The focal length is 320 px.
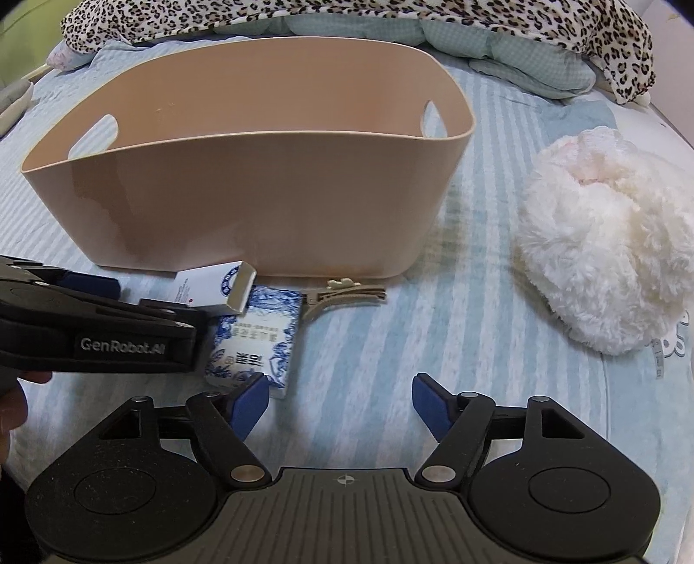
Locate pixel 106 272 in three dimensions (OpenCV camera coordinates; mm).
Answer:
(-193, -26, 211)

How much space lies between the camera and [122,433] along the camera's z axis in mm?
70

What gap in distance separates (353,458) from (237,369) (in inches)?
3.17

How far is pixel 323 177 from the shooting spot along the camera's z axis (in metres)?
0.135

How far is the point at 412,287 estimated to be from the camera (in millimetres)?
223

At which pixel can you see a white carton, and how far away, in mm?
(216, 290), 176 mm

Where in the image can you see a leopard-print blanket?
[348, 5]

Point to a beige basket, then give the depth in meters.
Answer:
(260, 191), 0.140 meters

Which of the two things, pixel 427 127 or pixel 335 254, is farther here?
pixel 427 127

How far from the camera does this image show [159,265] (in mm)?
198

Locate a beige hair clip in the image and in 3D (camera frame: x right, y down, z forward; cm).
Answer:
[342,295], at (-0.2, -0.6, 21.0)

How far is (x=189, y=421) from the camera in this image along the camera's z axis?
0.262 feet

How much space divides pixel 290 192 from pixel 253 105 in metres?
0.210

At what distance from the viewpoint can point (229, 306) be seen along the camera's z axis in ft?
0.569

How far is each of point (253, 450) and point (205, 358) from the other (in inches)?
2.45

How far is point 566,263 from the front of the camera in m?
0.171

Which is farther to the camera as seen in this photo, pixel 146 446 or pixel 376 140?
pixel 376 140

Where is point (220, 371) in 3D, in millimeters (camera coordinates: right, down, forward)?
(-68, 36, 166)

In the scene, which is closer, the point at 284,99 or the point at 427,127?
the point at 427,127

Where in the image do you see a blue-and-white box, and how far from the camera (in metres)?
(256, 339), 0.177 metres

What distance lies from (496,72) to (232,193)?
2.240ft

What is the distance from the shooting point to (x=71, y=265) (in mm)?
209
